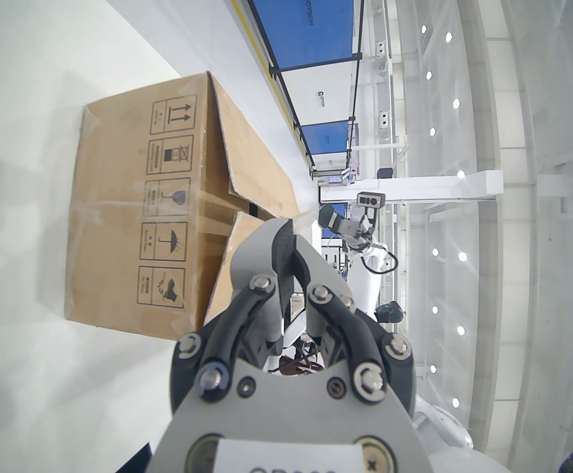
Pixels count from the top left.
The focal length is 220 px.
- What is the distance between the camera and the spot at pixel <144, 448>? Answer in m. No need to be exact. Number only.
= 0.3
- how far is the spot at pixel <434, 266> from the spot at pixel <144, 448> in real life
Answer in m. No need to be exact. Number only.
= 6.9
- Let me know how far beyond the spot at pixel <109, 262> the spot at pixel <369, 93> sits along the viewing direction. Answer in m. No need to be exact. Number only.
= 5.2
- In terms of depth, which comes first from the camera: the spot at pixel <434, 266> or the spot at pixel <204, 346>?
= spot at pixel <204, 346>
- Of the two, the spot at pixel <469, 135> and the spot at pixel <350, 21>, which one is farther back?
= spot at pixel <469, 135>
